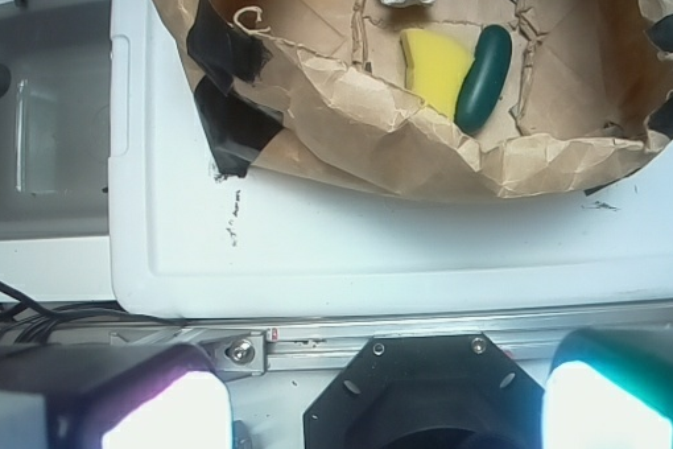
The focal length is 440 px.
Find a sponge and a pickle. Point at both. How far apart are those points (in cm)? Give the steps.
Sponge: pixel (434, 66), depth ≈ 26.3 cm
Pickle: pixel (483, 78), depth ≈ 26.2 cm
Difference in the image plane ≈ 3.0 cm
Depth difference = 26.3 − 26.2 = 0.1 cm
Straight-line distance = √(difference in the image plane² + depth difference²) = √(3.0² + 0.1²) = 3.0 cm
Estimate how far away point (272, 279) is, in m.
0.29
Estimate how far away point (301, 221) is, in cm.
29.6
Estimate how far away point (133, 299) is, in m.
0.30
